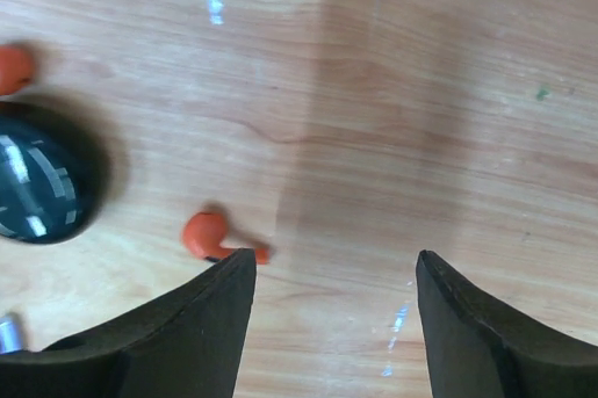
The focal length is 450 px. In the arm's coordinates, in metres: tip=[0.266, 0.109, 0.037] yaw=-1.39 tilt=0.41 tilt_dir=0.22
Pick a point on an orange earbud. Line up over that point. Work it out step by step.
Orange earbud: at (11, 64)
Spot straight below the gripper: (338, 227)
Offset right in the image ≈ -0.096 m
Offset up in the image ≈ 0.061 m
Image right, in the arm's axes = (cos(yaw), sin(yaw)) = (cos(-1.39), sin(-1.39)) = (0.180, -0.984)
Image up, in the arm's axes = (-sin(yaw), cos(yaw)) = (0.984, 0.180)
Move = offset right × image right + offset up × image up = -0.096 × (0.180, -0.984) + 0.061 × (0.984, 0.180) = (0.043, 0.105) m
Target = tip + move = (0.266, 0.109) + (0.043, 0.105) = (0.309, 0.214) m
Length of the move = √(0.043² + 0.105²) = 0.113 m
Lined up to begin with (within 0.02 m)? 0.113 ≥ 0.02, so no
